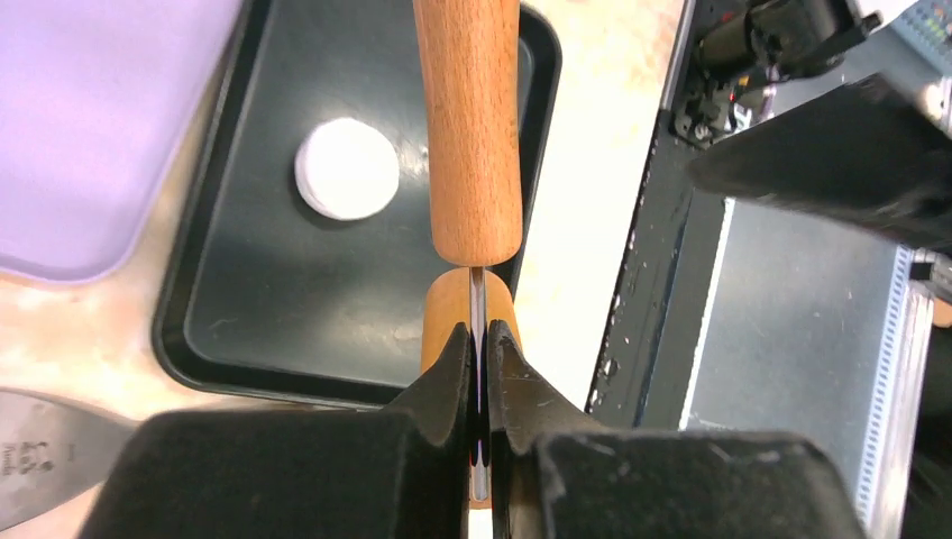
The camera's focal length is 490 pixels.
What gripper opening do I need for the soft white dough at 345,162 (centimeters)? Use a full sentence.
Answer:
Width-wise, the soft white dough at 345,162 comes in at 6.9 cm.
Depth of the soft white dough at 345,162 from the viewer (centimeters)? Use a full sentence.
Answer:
In this image, the depth of the soft white dough at 345,162 is roughly 32.6 cm.
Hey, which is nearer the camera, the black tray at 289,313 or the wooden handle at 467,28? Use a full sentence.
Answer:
Out of the black tray at 289,313 and the wooden handle at 467,28, closest to the camera is the wooden handle.
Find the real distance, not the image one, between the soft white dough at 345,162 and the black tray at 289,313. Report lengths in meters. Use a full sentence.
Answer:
Going straight from the soft white dough at 345,162 to the black tray at 289,313 covers 0.115 m.
